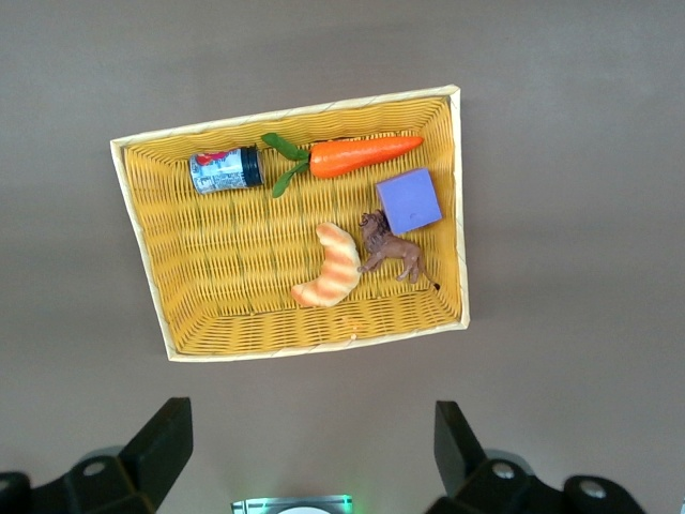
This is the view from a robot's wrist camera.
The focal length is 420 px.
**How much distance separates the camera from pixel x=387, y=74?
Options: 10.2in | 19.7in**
19.7in

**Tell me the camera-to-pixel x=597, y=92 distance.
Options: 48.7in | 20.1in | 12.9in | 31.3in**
20.1in

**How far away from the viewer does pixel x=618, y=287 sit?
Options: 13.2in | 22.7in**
22.7in

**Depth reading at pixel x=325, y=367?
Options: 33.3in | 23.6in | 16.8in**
23.6in

